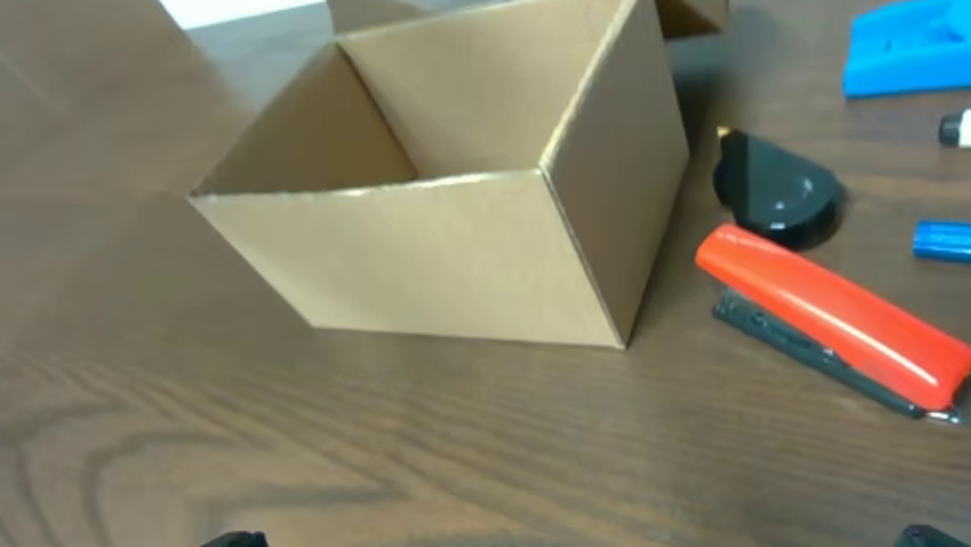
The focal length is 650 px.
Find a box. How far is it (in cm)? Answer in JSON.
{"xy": [439, 193], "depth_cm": 23.3}
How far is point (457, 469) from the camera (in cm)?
27.6
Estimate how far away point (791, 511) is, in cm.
21.9
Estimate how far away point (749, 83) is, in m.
0.379
